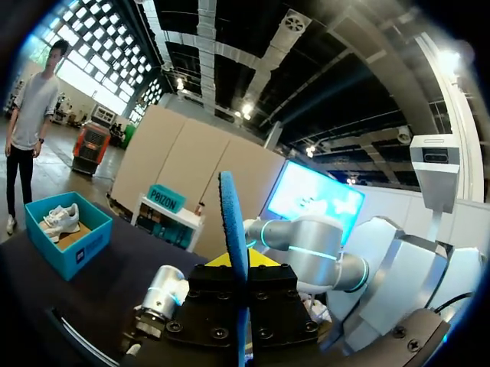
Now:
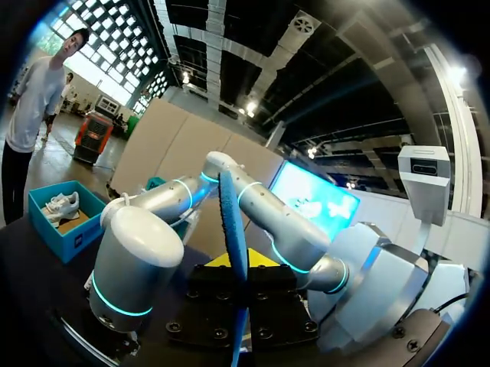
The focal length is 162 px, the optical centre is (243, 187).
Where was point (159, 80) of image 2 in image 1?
[154, 88]
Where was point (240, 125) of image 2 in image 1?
[237, 128]
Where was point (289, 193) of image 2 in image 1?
[294, 192]
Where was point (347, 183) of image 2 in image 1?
[348, 180]
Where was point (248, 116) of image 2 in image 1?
[244, 119]
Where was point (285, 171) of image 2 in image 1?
[289, 170]
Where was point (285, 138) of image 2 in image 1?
[282, 139]
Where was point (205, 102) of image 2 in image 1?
[201, 107]
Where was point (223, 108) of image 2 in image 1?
[219, 113]
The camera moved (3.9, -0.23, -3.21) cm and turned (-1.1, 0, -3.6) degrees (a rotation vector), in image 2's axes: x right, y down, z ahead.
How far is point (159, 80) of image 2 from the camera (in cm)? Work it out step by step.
In image 1: (154, 88)
Lens distortion: too large to triangulate
Depth by eye ≈ 601.2 cm
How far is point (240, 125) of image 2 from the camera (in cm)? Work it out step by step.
In image 1: (237, 128)
Lens distortion: small
With the camera's turn undone = (237, 128) rotated by (1.1, 0, 3.6) degrees = (241, 124)
Parallax in x = 241 − 240 = 1 px, too small to triangulate
Depth by eye ≈ 755.0 cm
